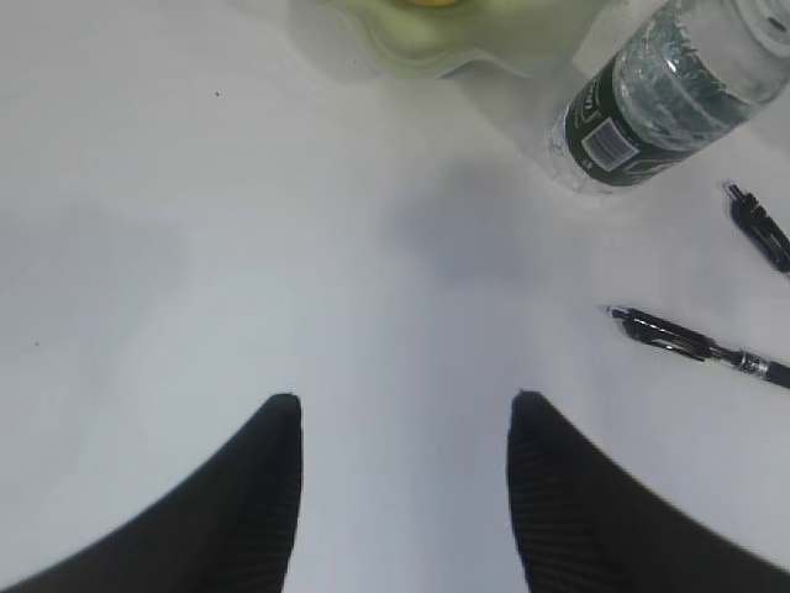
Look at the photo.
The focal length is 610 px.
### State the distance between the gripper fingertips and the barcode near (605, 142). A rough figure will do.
around 0.22m

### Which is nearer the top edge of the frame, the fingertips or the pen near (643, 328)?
the pen near (643, 328)

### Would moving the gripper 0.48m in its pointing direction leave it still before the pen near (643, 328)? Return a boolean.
false

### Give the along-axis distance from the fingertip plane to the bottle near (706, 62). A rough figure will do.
around 0.14m

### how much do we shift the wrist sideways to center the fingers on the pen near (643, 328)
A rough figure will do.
right: 0.13m

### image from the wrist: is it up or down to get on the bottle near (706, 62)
up

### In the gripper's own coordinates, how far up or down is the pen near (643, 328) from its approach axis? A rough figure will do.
down: 0.07m

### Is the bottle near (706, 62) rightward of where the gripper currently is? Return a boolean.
true

